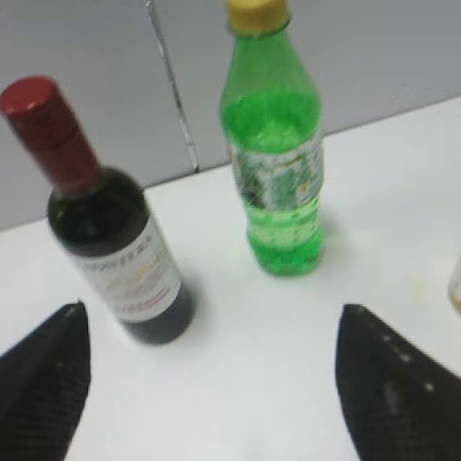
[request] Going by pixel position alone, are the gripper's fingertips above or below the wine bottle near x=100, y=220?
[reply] The gripper's fingertips appear below the wine bottle near x=100, y=220 in the photo.
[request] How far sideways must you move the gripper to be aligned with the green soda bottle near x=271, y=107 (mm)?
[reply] Roughly 38 millimetres right.
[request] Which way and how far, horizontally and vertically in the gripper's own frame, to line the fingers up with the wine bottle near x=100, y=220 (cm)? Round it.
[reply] The sideways and vertical offset from the gripper's axis to the wine bottle near x=100, y=220 is 6 centimetres left and 3 centimetres down.
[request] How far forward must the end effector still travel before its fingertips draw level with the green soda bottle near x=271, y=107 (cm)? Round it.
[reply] Estimated 20 centimetres.
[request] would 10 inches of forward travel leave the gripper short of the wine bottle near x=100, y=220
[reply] Nope
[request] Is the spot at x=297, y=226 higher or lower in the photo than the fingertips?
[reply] In the photo, the spot at x=297, y=226 appears higher than the fingertips.
